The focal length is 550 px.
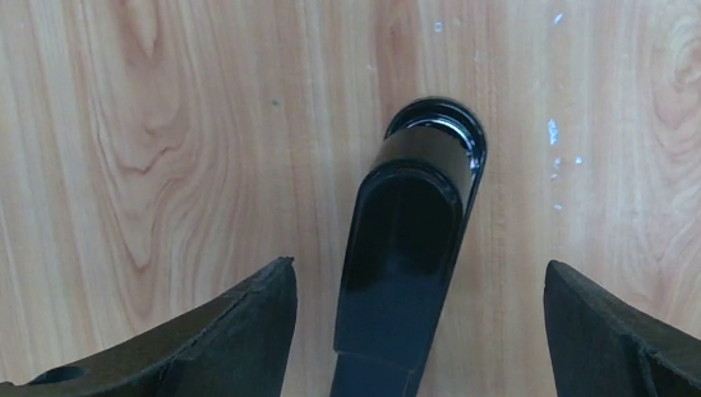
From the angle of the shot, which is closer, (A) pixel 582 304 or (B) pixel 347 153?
(A) pixel 582 304

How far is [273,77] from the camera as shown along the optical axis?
0.674 feet

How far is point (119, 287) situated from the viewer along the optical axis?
24.0 centimetres

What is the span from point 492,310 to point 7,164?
0.20m

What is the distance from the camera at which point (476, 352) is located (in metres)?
0.21

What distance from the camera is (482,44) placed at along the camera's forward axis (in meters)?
0.19

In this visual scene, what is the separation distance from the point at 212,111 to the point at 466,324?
0.411ft

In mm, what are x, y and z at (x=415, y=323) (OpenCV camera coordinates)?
(18, 33, 146)

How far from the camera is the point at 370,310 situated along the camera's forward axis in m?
0.15

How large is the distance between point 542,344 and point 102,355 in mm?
163

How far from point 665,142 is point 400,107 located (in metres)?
0.09

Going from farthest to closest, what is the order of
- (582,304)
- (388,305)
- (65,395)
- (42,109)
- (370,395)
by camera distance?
(42,109) > (370,395) > (388,305) > (582,304) > (65,395)

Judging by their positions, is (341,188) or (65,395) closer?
(65,395)

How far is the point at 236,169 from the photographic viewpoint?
0.22 meters

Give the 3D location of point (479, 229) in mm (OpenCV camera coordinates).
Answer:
(48, 11, 200)

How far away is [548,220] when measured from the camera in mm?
194

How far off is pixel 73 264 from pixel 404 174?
0.17 m

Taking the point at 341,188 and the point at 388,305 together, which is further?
the point at 341,188

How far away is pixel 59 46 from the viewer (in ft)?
0.73

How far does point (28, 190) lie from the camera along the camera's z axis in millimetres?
239

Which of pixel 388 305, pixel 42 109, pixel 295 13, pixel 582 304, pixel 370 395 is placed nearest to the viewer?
pixel 582 304

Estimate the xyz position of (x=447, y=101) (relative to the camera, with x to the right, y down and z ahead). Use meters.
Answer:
(0.034, -0.034, 0.191)

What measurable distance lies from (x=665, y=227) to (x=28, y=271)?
25.5cm
